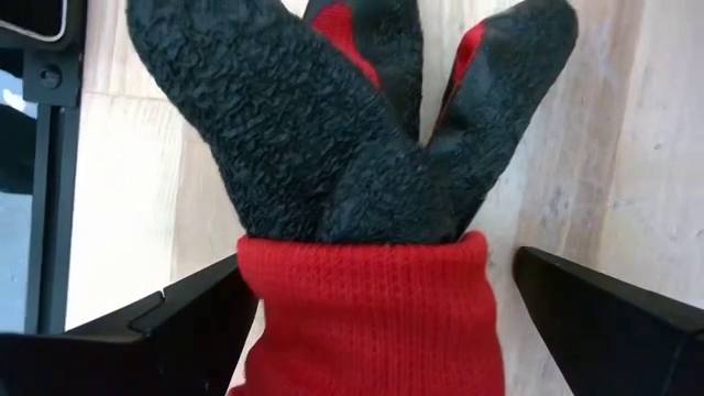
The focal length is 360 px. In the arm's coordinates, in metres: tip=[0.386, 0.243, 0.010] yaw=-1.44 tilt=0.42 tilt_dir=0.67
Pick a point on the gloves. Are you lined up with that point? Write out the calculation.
Gloves: at (363, 209)
Where the gripper would land: (388, 262)
Error right in the picture ≈ 0.001 m
Error up in the picture ≈ 0.017 m
Picture right, in the arm's axes = (cos(yaw), sin(yaw)) = (cos(-1.44), sin(-1.44)) = (0.130, -0.991)
Picture up, in the arm's axes = (-sin(yaw), cos(yaw)) = (0.991, 0.130)
Move = error right × picture right + error up × picture up = 0.001 × (0.130, -0.991) + 0.017 × (0.991, 0.130) = (0.017, 0.001) m
New position = tip + move = (0.386, 0.243) + (0.017, 0.001) = (0.403, 0.244) m
Distance to move = √(0.017² + 0.001²) = 0.017 m
Lined up (within 0.02 m)? 0.017 < 0.02, so yes
